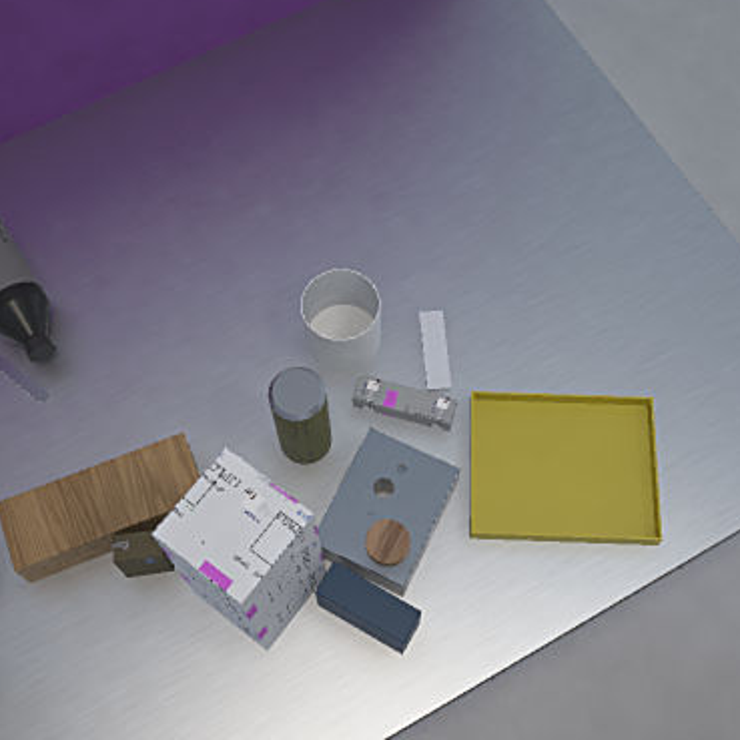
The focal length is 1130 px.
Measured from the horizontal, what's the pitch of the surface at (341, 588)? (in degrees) 0°
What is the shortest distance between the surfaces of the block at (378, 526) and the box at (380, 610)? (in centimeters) 0.9 cm
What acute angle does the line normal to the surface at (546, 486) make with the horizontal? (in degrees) 90°
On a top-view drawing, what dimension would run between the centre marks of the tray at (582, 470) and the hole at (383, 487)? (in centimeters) 18.1 cm
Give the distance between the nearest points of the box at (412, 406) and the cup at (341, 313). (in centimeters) 1.5 cm
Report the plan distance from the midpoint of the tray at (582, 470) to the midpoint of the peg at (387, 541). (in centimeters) 19.6 cm
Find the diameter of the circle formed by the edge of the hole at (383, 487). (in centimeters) 2.0 cm
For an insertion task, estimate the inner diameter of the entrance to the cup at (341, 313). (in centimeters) 7.7 cm
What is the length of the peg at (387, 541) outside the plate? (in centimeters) 1.5 cm
